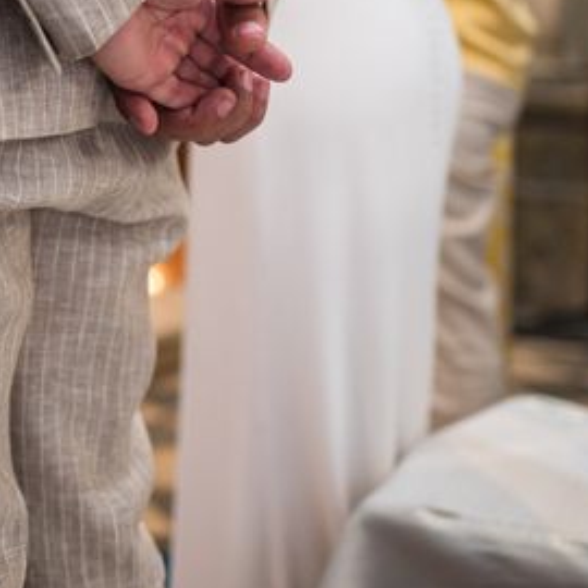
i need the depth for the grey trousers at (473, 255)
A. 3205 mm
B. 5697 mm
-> A
